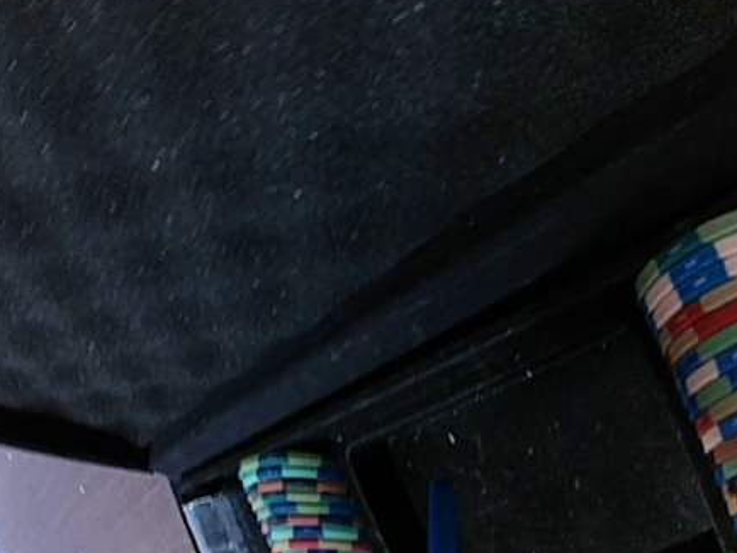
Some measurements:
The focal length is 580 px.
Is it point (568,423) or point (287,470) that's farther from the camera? point (287,470)
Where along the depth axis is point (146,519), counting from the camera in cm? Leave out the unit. 31.5
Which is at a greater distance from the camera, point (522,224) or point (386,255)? point (386,255)
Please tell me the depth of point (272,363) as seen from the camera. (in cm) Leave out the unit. 16.4
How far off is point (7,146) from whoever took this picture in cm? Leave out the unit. 9.4
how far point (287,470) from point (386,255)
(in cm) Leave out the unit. 7.7
